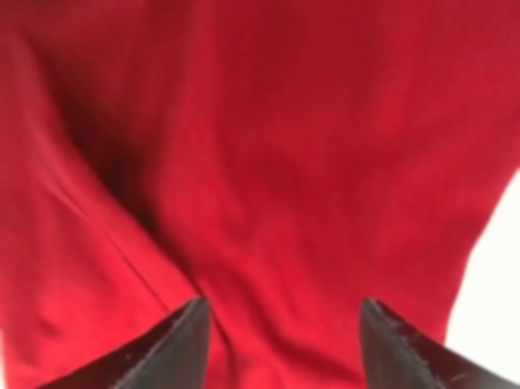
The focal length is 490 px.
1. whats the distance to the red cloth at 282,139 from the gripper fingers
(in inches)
2.6 inches
